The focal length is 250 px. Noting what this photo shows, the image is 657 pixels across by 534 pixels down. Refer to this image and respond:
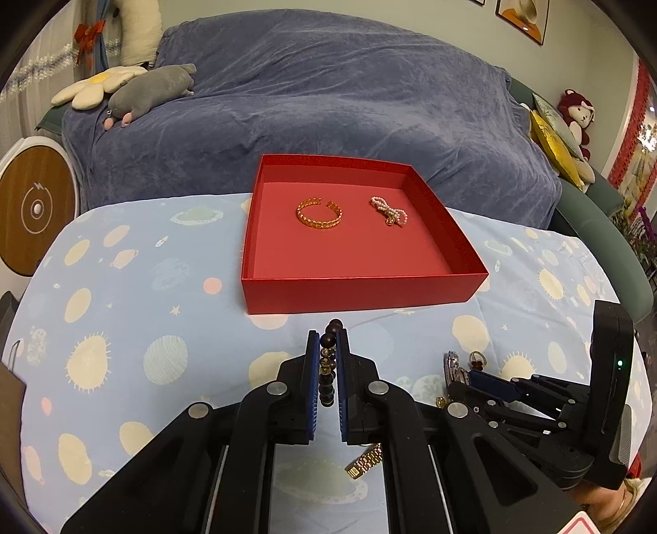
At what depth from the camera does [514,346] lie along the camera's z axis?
232mm

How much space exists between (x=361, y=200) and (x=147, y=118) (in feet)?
2.891

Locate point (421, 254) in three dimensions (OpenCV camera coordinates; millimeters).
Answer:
(116, -28, 309)

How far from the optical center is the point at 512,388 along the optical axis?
15.8cm

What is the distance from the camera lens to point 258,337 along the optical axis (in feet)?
0.686

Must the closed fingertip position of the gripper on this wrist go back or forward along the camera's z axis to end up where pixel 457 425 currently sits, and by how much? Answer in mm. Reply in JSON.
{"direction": "back", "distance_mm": 72}

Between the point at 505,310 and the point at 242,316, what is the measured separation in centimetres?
30.5

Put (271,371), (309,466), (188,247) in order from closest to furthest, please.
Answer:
(309,466) < (271,371) < (188,247)

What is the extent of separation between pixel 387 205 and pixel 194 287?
0.291 metres

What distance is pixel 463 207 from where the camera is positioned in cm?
83.3

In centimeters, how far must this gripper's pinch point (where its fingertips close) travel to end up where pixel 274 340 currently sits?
9.4

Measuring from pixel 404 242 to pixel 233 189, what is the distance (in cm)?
65.4

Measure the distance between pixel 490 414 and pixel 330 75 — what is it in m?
1.187

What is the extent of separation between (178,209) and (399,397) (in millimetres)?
360

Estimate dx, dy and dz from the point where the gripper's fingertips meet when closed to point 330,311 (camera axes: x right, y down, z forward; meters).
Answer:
(0.001, -0.001, 0.106)

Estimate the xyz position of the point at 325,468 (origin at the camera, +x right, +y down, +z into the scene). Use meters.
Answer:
(-0.003, 0.139, 0.146)

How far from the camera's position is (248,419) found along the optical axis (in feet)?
0.208

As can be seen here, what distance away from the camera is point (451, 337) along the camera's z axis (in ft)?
0.764

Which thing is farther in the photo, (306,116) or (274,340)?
(306,116)

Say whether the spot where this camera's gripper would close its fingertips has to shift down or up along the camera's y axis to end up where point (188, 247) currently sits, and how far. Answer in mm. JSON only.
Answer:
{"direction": "up", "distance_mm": 68}

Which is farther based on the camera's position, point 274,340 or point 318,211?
point 318,211

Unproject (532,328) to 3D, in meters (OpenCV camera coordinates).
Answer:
(0.266, 0.068, 0.250)

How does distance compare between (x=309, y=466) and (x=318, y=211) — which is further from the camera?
(x=318, y=211)

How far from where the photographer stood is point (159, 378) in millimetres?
166

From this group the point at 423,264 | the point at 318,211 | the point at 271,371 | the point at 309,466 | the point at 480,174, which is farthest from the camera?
the point at 480,174

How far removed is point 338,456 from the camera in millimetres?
153

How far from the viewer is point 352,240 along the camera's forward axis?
0.308 meters
